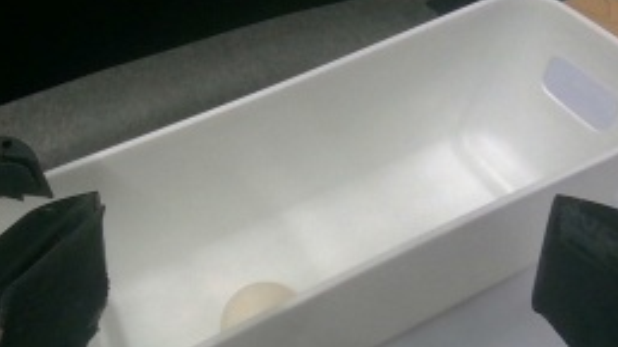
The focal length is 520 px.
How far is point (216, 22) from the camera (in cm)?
129.7
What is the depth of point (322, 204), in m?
0.293
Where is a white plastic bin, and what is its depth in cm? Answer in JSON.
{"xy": [358, 187], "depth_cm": 29.6}
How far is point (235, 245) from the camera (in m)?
0.287
